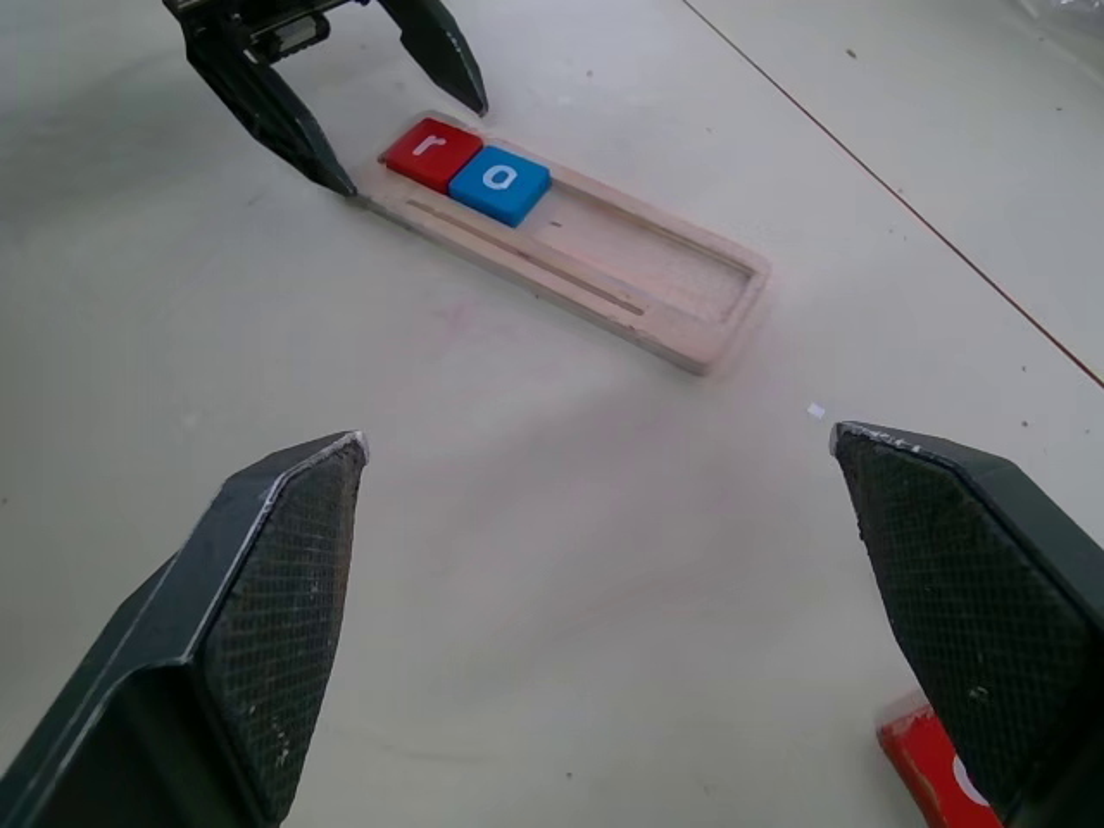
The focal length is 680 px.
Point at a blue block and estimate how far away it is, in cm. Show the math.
Position in the image: (501, 181)
Edges: (466, 167), (537, 201)
Span in pixels = sqrt((537 - 466)^2 + (201 - 167)^2) = 79 px
True span: about 3.3 cm
Depth = focal length * true span / span in pixels = 680 * 3.3 / 79 = 28.4 cm
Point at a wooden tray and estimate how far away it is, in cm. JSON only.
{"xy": [627, 266], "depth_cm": 25.7}
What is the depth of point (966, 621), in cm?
7.1
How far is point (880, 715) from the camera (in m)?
0.174
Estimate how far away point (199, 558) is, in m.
0.064
